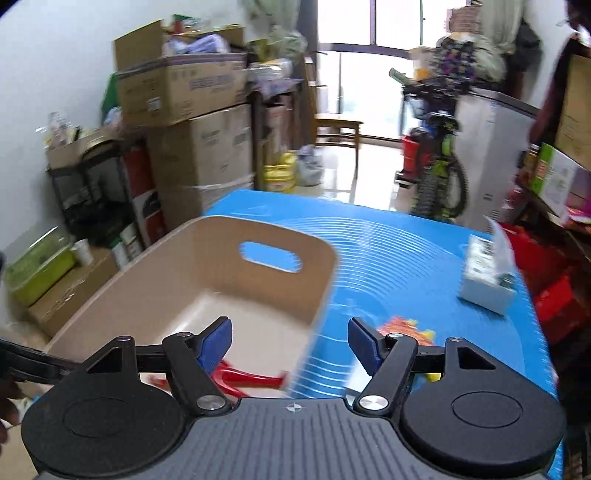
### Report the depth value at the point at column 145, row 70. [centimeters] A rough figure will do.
61 centimeters

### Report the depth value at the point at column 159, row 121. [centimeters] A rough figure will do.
72 centimeters

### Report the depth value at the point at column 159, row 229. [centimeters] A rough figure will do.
113 centimeters

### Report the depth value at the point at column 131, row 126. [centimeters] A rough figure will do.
76 centimeters

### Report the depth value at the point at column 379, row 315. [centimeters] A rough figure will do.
36 centimeters

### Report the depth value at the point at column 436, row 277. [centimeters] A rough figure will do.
42 centimeters

